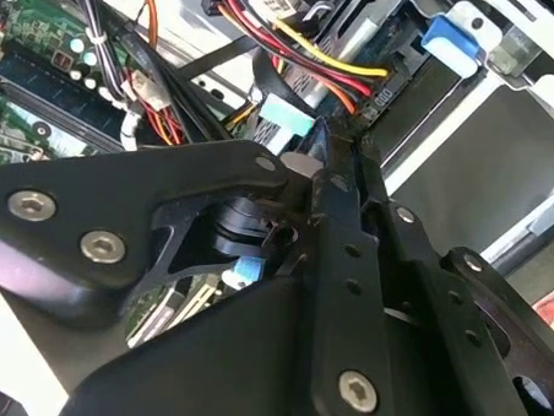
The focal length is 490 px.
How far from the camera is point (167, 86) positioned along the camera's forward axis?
240mm

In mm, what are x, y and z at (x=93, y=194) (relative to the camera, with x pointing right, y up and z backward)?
(-29, 2, -81)

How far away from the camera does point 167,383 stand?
0.062 metres

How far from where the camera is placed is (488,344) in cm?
8.2

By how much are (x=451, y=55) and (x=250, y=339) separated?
0.098m

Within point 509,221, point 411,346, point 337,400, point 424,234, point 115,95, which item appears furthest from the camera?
point 115,95

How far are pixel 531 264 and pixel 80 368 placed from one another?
0.466 feet

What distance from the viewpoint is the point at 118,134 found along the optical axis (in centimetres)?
28.9

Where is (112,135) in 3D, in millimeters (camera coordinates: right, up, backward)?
(-95, 42, -286)

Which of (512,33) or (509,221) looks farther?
(509,221)

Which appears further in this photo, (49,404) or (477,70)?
(477,70)

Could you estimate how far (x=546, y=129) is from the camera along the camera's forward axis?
18.3 cm

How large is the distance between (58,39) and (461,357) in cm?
28.9

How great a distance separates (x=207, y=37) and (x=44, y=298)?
0.255 m

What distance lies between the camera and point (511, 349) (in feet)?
0.331

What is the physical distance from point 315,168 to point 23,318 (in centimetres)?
7.8

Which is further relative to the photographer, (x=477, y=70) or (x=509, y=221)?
(x=509, y=221)

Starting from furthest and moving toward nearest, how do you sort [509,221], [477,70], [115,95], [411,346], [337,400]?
[115,95]
[509,221]
[477,70]
[411,346]
[337,400]

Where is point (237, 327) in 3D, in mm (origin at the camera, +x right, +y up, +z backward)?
(-6, -18, -74)

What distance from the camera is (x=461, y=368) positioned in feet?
0.244

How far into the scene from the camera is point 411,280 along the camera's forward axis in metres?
0.099

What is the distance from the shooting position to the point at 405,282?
0.101 metres

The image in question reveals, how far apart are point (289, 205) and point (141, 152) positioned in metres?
0.036
